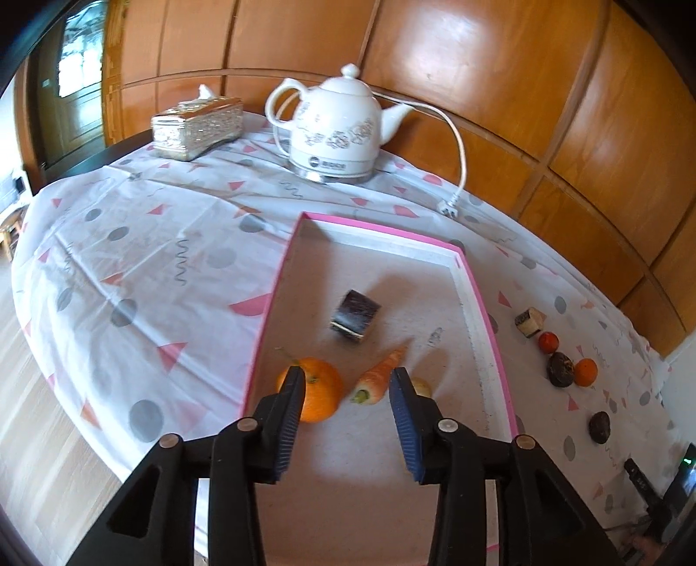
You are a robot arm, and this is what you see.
How do the point at (x=558, y=295) and the dark block at (x=355, y=316) compare, which is closer to the camera?
The dark block at (x=355, y=316)
How do the carrot at (x=378, y=377) and the beige block at (x=529, y=321) compare, which is closer to the camera?
The carrot
How do the white kettle at (x=334, y=126) and the point at (x=550, y=253) compare, which is closer to the camera?
The white kettle at (x=334, y=126)
How do the point at (x=493, y=451) and the point at (x=278, y=506) compare, which is closer to the camera?
The point at (x=493, y=451)
How do the silver tissue box at (x=198, y=126) and the red fruit at (x=548, y=341) compare, which is closer to the camera?
The red fruit
How do the point at (x=213, y=303) and the point at (x=532, y=322) compare, which is closer to the camera?
The point at (x=213, y=303)
